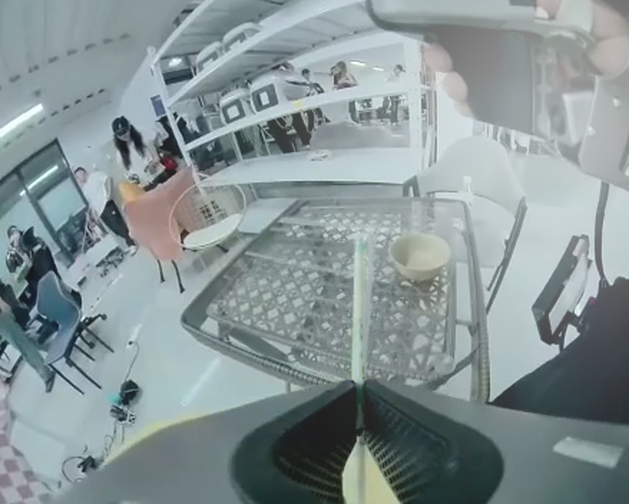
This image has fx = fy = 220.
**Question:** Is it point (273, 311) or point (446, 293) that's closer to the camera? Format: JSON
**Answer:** {"estimate": "point (446, 293)"}

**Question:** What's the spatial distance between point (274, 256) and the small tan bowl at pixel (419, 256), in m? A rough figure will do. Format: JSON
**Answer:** {"estimate_m": 0.38}

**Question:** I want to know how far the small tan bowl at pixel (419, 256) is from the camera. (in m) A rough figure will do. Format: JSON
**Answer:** {"estimate_m": 0.43}

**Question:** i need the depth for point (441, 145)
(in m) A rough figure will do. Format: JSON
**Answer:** {"estimate_m": 1.13}

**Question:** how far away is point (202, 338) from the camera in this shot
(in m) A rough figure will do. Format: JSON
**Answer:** {"estimate_m": 0.43}

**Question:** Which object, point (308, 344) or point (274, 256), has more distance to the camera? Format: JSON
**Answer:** {"estimate": "point (274, 256)"}

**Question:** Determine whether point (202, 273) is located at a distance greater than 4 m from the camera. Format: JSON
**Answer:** {"estimate": false}

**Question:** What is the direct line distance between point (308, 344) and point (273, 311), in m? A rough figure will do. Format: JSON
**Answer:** {"estimate_m": 0.12}

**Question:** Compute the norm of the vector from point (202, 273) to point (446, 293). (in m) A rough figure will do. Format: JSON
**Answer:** {"estimate_m": 2.05}

